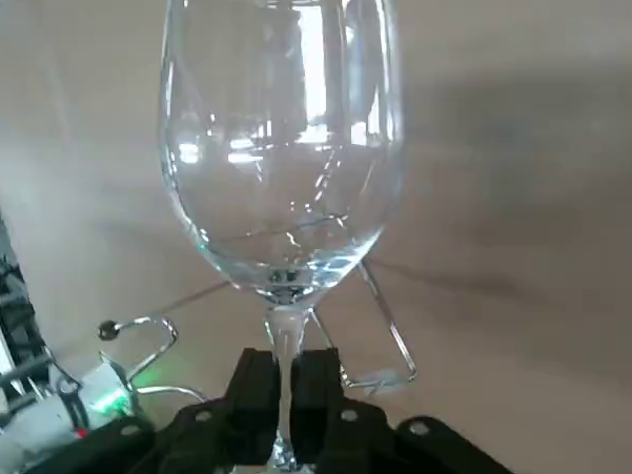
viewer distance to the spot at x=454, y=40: 0.349 meters
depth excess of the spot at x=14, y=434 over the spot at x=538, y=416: 0.541 meters
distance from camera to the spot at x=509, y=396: 0.412 meters
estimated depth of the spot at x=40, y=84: 0.888 meters
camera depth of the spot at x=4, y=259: 3.908 meters
